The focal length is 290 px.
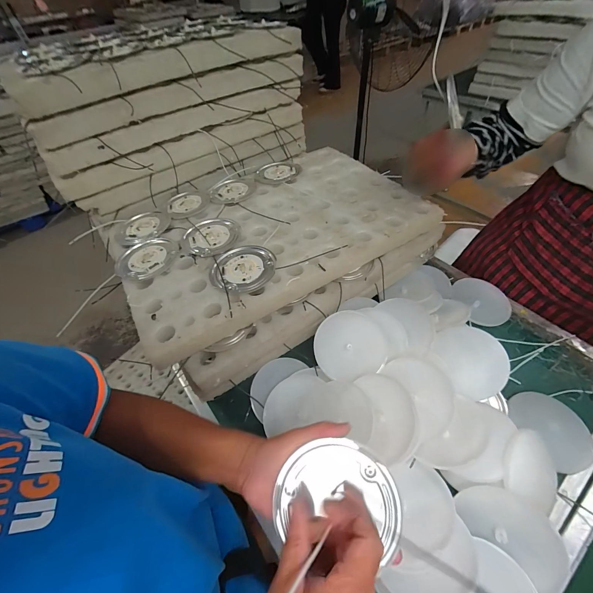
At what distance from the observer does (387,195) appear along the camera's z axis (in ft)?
1.879

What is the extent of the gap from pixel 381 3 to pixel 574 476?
193.5 cm

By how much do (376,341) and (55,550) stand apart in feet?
1.333

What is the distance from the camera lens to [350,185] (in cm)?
61.1

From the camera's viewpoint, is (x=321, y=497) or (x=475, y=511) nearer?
(x=321, y=497)

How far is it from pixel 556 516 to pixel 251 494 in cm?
40.2

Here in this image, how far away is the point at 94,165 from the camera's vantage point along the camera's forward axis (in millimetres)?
535

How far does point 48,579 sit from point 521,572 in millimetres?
444

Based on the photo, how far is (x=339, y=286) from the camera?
1.572 ft

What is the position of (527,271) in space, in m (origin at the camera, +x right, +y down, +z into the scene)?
(0.446, -0.048, 0.559)

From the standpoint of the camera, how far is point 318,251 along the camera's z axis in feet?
1.560

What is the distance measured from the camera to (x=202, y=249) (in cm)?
49.1

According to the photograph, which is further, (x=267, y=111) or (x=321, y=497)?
(x=267, y=111)

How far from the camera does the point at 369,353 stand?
0.456 m

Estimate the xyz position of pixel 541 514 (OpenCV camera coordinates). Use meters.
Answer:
(0.289, 0.258, 0.337)

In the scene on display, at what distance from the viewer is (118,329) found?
5.267ft

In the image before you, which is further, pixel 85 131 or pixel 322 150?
pixel 322 150

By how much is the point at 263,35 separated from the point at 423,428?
2.591 feet

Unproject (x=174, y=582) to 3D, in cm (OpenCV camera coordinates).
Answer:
(-8.3, 19.4, 19.0)

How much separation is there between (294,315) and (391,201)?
302 mm

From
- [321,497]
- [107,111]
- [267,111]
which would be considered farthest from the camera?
[267,111]

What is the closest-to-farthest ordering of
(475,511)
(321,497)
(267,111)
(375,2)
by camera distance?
(321,497)
(475,511)
(267,111)
(375,2)

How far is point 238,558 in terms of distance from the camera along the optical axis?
30.7cm
